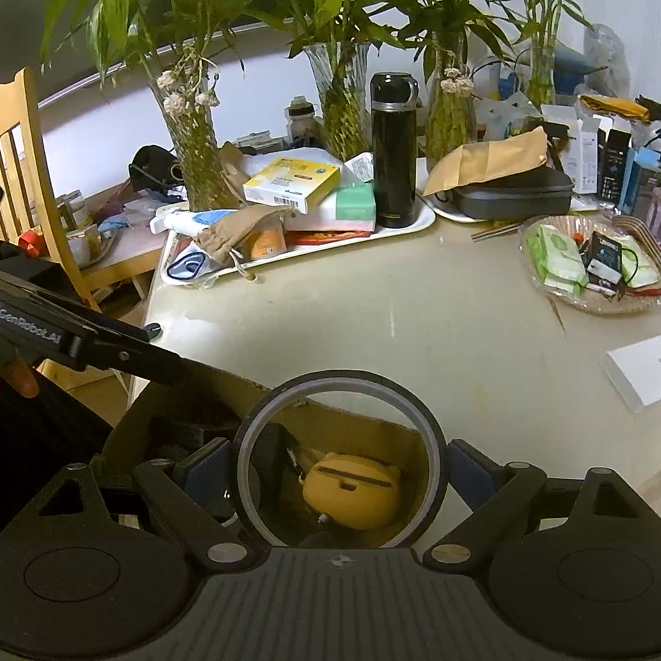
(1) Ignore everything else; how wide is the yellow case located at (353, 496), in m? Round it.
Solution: approx. 0.07m
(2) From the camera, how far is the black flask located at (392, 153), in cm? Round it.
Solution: approx. 49cm
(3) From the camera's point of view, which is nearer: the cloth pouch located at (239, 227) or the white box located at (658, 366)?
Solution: the white box
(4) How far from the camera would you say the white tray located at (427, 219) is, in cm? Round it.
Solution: approx. 56cm
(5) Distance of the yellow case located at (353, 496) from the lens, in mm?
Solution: approx. 247mm
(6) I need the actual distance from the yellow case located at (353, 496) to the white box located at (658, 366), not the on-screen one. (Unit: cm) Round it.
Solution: approx. 36cm
